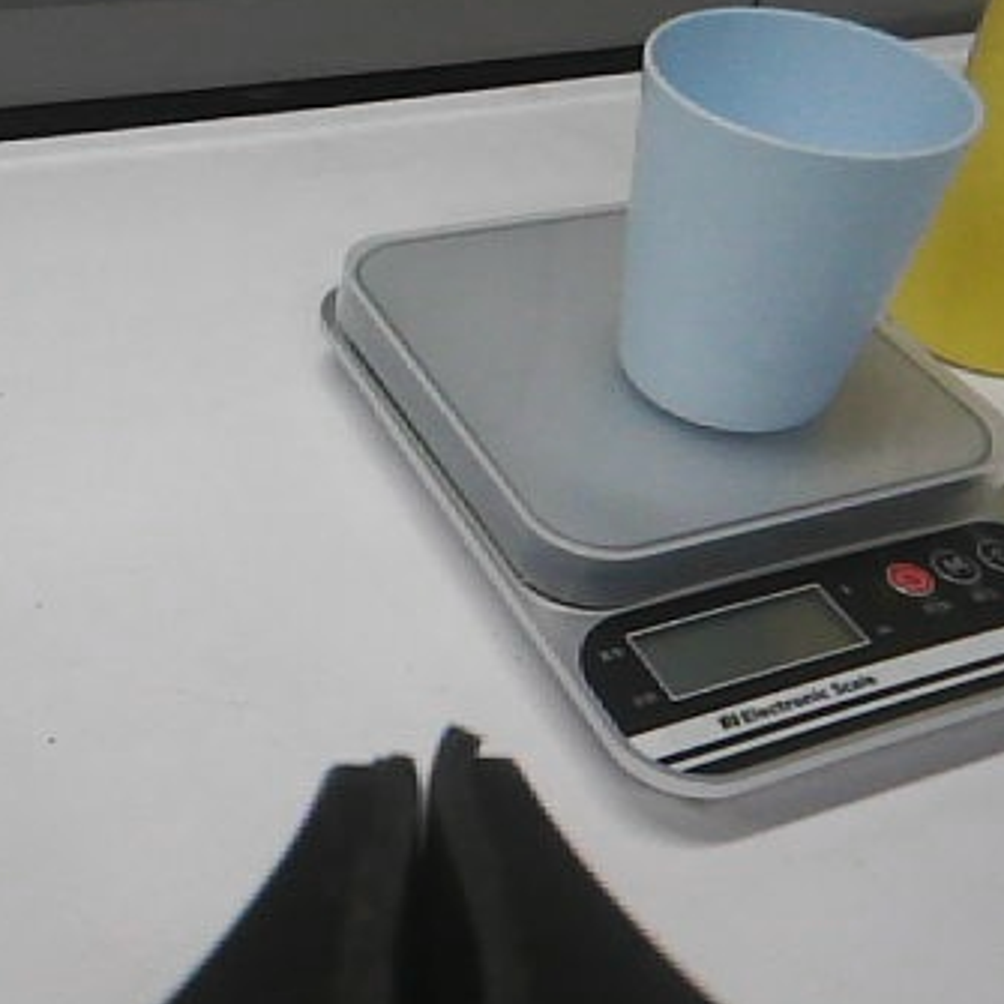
(1) Tell me the width of the cup in the real world.
1. 10 centimeters
2. 6 centimeters
Solution: 2. 6 centimeters
(2) How long would the cup be if I held it up to a ruler?
1. 17 centimeters
2. 28 centimeters
3. 10 centimeters
Solution: 3. 10 centimeters
